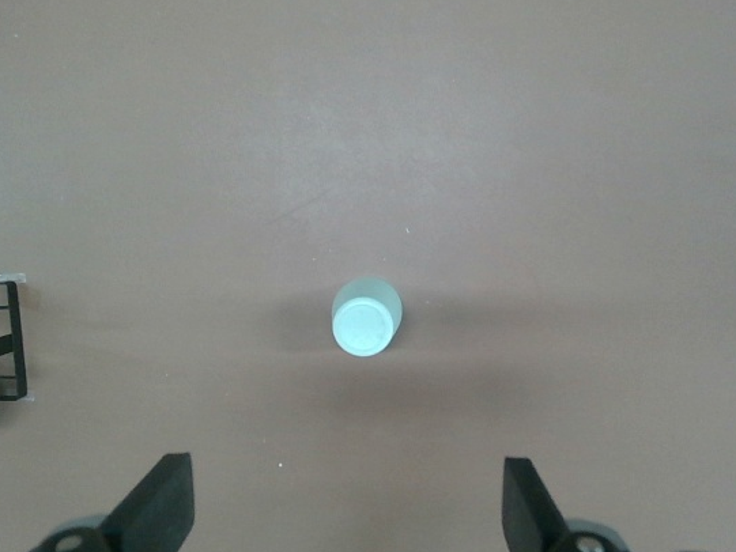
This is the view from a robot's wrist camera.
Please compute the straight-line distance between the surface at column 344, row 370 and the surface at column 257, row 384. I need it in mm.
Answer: 98 millimeters
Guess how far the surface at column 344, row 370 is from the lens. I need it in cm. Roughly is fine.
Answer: 58 centimeters
